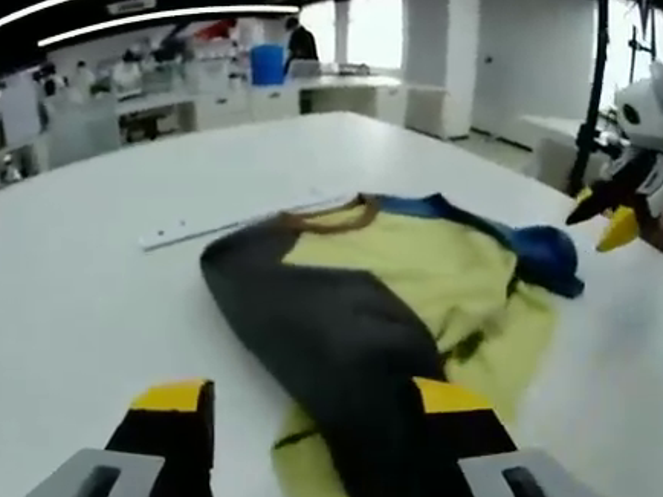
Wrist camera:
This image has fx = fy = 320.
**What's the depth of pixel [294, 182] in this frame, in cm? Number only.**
51.4

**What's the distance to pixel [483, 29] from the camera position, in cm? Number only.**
369.6

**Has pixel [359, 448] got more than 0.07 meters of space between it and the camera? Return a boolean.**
true

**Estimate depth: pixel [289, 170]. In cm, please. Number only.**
56.2

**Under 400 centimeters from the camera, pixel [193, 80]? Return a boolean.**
true

